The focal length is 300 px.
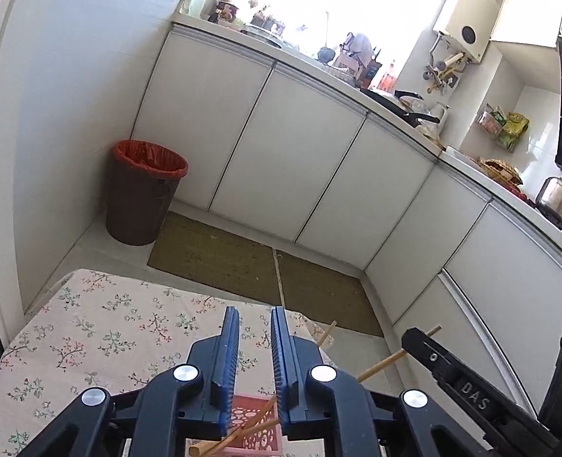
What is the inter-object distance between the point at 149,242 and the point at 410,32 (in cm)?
182.5

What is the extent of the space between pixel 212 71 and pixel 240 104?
0.523ft

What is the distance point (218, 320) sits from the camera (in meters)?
0.497

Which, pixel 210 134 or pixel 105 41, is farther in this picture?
pixel 210 134

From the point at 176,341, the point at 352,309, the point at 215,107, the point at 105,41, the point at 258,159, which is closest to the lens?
the point at 176,341

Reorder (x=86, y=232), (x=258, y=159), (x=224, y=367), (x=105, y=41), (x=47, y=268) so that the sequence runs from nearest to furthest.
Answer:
(x=224, y=367), (x=105, y=41), (x=47, y=268), (x=86, y=232), (x=258, y=159)

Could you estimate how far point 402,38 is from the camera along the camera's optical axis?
1.438 m

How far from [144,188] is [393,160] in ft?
3.175

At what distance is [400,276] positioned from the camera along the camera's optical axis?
1.197m

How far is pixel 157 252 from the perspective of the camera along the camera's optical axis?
0.972 meters

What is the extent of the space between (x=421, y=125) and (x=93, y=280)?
1544 mm

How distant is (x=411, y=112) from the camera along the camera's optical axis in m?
1.200

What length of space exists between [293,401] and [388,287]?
4.230 feet

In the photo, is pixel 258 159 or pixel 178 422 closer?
pixel 178 422

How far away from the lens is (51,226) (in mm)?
589

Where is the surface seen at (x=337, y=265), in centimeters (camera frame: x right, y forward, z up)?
(27.8, 144.6, -18.0)

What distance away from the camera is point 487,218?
0.863m

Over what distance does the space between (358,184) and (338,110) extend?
0.322 meters

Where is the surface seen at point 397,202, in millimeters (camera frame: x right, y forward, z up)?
(526, 1276, 122)

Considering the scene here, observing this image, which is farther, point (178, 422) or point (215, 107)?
point (215, 107)

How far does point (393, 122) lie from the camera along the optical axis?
108.5cm

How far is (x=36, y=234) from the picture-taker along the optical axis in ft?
1.666

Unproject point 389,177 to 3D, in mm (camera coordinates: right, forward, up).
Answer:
(466, 1214, 221)
